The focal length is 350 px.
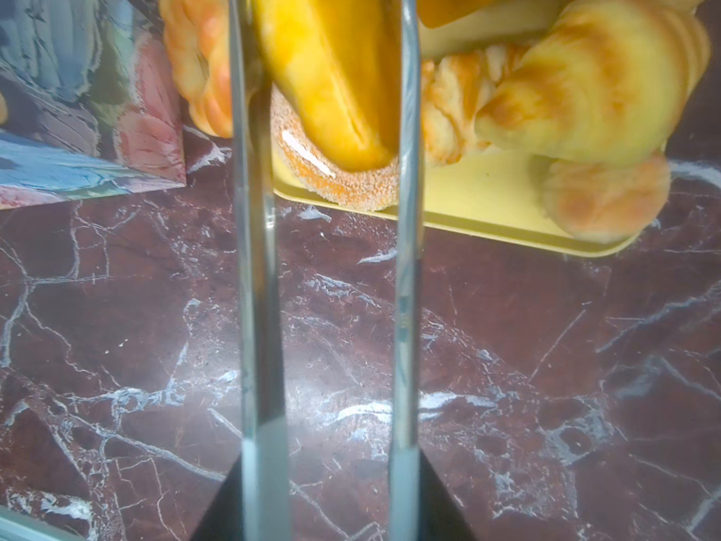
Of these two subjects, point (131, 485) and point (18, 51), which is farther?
point (131, 485)

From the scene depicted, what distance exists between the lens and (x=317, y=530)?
0.294 metres

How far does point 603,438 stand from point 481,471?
86 millimetres

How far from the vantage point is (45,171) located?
7.87 inches

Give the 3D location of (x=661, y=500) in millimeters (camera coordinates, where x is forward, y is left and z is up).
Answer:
(273, -205, -146)

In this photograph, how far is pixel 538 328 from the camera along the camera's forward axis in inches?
10.64

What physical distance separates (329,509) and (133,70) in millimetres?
330

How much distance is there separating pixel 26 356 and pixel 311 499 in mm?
284

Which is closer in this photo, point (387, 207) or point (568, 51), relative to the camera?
point (568, 51)

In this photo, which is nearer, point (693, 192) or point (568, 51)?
point (568, 51)

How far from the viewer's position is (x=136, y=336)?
294 millimetres

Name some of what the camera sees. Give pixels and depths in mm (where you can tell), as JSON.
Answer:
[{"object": "long golden roll", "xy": [324, 46]}, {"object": "yellow tray", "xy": [488, 199], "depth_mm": 262}]

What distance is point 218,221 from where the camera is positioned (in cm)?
28.1

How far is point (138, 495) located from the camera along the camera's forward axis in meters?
0.305

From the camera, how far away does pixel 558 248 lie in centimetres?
25.0

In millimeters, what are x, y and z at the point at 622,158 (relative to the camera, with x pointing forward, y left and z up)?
(188, -131, 53)

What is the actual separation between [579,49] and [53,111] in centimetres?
25.5

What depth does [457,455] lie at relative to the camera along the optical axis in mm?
282
